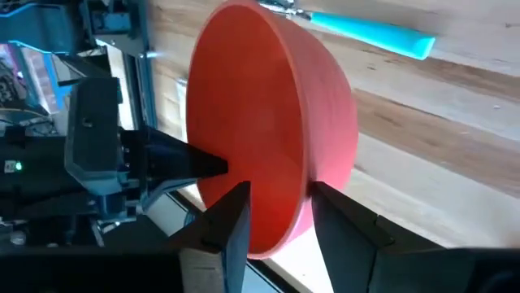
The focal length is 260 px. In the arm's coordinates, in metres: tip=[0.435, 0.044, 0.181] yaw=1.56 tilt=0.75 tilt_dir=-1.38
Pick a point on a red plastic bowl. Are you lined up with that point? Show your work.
Red plastic bowl: pixel (271, 107)
Where the gripper would land if lowered straight down: (339, 155)
Error right in the image ≈ -0.076 m
Error up in the image ≈ 0.001 m
Image right, in the arm's axes = (cos(yaw), sin(yaw)) = (cos(1.56), sin(1.56)) = (0.011, 1.000)
Image up, in the arm's axes = (-sin(yaw), cos(yaw)) = (-1.000, 0.011)
Move = error right * image right + error up * image up = -0.076 * (0.011, 1.000) + 0.001 * (-1.000, 0.011) = (-0.002, -0.076) m
Goal = tip + move = (0.435, 0.044) + (-0.002, -0.076) = (0.433, -0.032) m
Length of the move = sqrt((-0.002)^2 + (-0.076)^2) = 0.076 m
Lined up (within 0.02 m)? 0.076 >= 0.02, so no
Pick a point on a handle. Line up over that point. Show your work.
Handle: pixel (401, 40)
Where the gripper would land if lowered straight down: (339, 155)
Error right in the image ≈ -0.020 m, after correcting for the viewing angle (in raw pixels, the point is right of the landing spot)
Error up in the image ≈ 0.047 m
Image right, in the arm's axes = (cos(yaw), sin(yaw)) = (cos(1.56), sin(1.56)) = (0.011, 1.000)
Image up, in the arm's axes = (-sin(yaw), cos(yaw)) = (-1.000, 0.011)
Move = error right * image right + error up * image up = -0.020 * (0.011, 1.000) + 0.047 * (-1.000, 0.011) = (-0.047, -0.019) m
Goal = tip + move = (0.435, 0.044) + (-0.047, -0.019) = (0.388, 0.025) m
Length of the move = sqrt((-0.047)^2 + (-0.019)^2) = 0.051 m
Already lined up (within 0.02 m)? 0.051 >= 0.02, so no
